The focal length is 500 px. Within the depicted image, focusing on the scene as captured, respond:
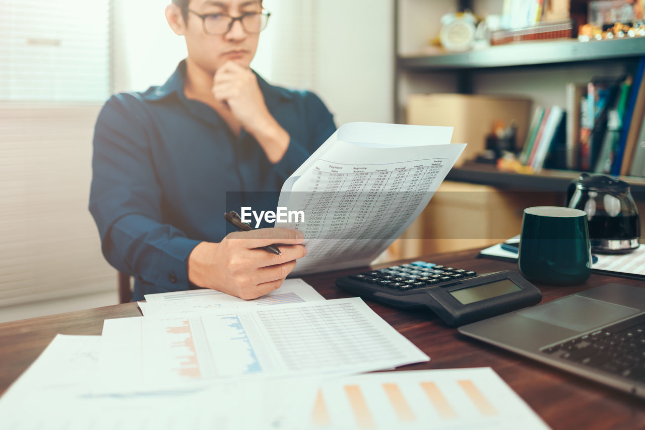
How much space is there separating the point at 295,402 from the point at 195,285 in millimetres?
472

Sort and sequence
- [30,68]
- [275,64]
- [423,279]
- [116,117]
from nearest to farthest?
[423,279] → [116,117] → [30,68] → [275,64]

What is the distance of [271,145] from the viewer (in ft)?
5.31

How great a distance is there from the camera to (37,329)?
609 millimetres

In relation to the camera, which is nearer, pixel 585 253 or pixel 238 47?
pixel 585 253

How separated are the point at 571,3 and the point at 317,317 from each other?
1.93m

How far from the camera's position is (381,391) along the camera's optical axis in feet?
1.49

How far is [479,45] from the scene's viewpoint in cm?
230

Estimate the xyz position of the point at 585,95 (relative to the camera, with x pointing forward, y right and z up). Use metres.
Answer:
(1.96, 1.03, 0.47)

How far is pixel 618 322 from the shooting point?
0.59 metres

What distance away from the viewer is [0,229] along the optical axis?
67.2 inches

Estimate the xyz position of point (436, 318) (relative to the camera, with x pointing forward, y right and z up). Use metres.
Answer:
(0.65, 0.15, -0.13)

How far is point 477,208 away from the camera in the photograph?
2.14 meters

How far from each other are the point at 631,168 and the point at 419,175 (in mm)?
1424

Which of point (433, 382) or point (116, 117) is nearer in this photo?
point (433, 382)

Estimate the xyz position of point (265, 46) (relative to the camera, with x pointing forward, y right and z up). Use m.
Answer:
(2.19, -0.25, 0.74)

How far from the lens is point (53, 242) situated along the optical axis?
1.81 m

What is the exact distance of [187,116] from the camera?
152 centimetres

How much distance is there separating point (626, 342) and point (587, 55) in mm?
1624

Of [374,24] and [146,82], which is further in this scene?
[374,24]

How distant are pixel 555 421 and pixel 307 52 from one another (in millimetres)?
2134

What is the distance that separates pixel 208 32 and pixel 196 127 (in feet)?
0.98

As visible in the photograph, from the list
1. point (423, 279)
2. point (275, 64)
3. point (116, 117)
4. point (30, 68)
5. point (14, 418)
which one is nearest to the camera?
point (14, 418)
